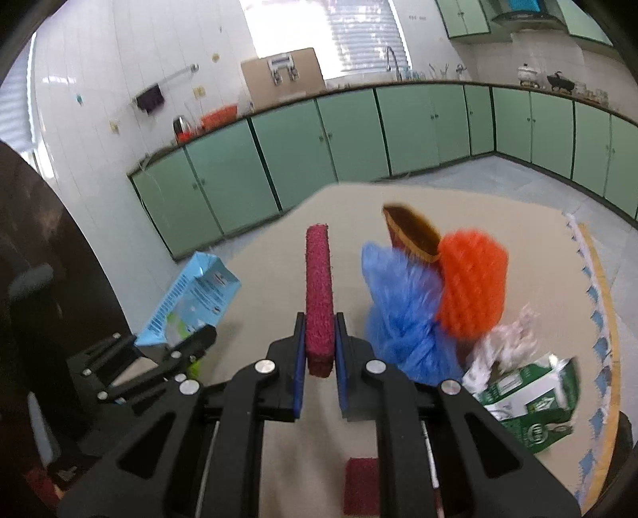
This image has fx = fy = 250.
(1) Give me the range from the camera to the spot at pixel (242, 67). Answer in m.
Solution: Approximately 1.23m.
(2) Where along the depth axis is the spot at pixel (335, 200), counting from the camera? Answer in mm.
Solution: It's about 493mm away.
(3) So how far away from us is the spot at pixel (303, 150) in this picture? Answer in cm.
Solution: I'd estimate 147cm.
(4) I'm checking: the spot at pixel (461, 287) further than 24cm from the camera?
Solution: no
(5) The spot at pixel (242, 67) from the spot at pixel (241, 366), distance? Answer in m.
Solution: 1.82m or so.
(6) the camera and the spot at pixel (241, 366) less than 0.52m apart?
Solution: yes
